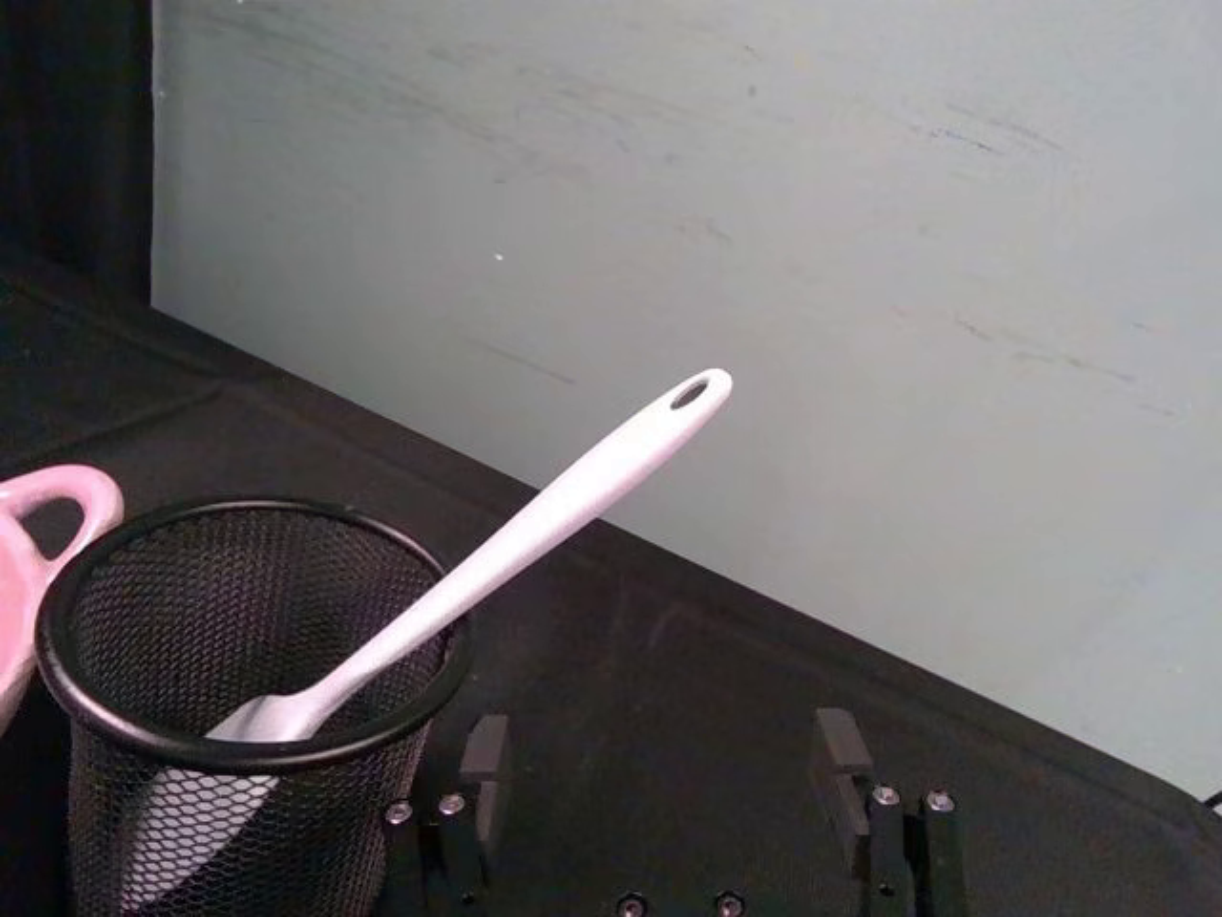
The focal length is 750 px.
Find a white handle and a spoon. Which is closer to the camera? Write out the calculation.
White handle: at (631, 453), depth ~ 17.9 cm
Spoon: at (184, 830), depth ~ 15.1 cm
Depths: 15.1 < 17.9
Closer: spoon
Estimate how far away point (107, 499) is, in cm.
22.0
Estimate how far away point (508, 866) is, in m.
0.256
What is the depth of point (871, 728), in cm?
35.9
